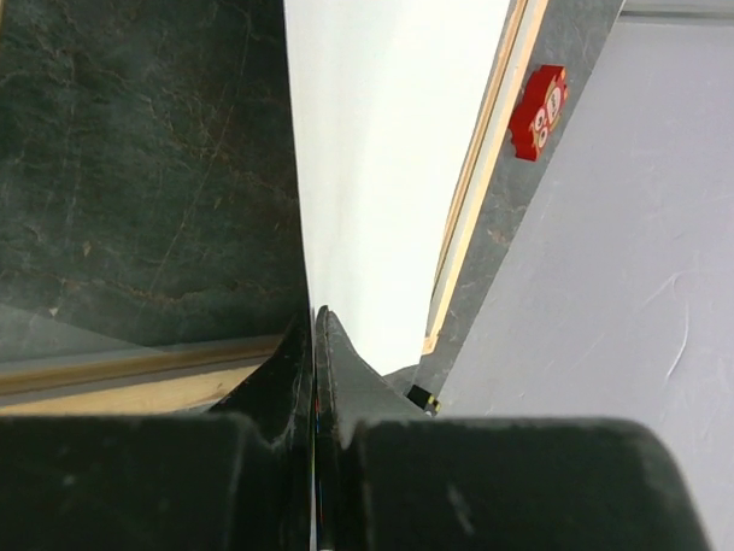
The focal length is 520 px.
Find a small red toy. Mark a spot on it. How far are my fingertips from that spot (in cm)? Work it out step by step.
Where the fingertips would meet: pixel (316, 322), depth ≈ 15.0 cm
Small red toy: pixel (546, 93), depth ≈ 41.3 cm
Ahead = object depth - fingertip depth = 41.3 - 15.0 = 26.3 cm
Right of the fingertips ≈ 18.1 cm
Down from the fingertips ≈ -15.2 cm
Total distance = sqrt(ahead^2 + right^2 + down^2) = sqrt(26.3^2 + 18.1^2 + (-15.2)^2) = 35.4 cm
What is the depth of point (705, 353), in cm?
43.9
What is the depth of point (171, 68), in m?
0.18
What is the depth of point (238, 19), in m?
0.20
